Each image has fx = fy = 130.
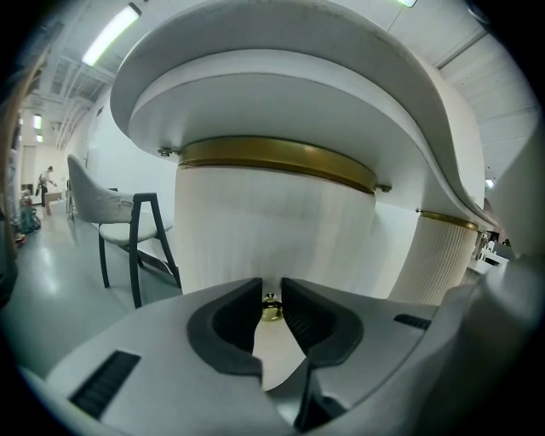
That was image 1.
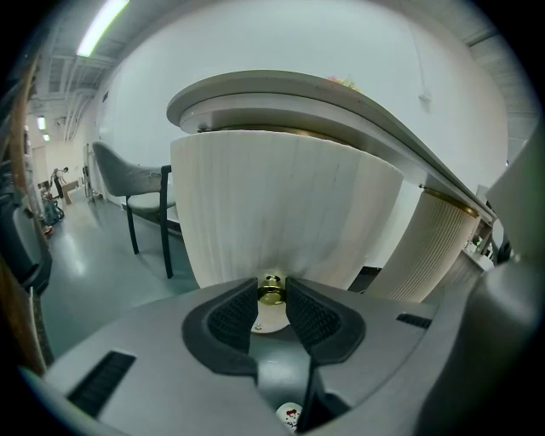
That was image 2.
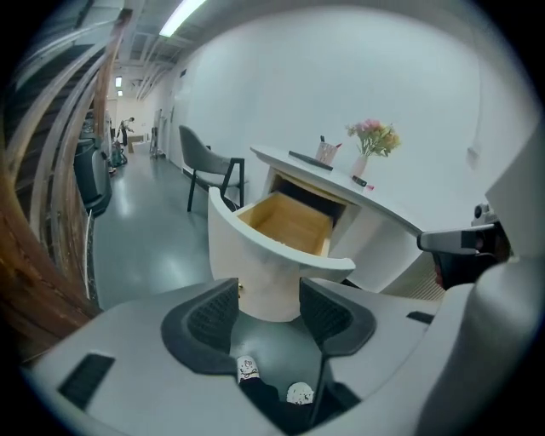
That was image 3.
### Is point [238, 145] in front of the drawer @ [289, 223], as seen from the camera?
No

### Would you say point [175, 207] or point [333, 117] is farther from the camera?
I think point [175, 207].

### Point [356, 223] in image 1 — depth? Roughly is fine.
0.12 metres from the camera.

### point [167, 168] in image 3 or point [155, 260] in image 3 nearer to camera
Going with point [155, 260] in image 3.

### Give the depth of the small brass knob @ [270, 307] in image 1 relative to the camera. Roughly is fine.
Estimated at 0.10 metres.

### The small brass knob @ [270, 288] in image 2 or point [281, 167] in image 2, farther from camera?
The more distant is the small brass knob @ [270, 288] in image 2.

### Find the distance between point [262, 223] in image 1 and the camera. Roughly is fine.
The depth is 0.11 metres.

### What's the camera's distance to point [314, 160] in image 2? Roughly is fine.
The camera is 0.08 metres from point [314, 160] in image 2.

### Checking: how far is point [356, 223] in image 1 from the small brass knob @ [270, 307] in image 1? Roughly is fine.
Around 0.12 metres.

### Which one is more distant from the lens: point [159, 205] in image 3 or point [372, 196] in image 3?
Point [159, 205] in image 3 is more distant.

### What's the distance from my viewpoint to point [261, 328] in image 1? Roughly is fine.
Its depth is about 0.12 metres.

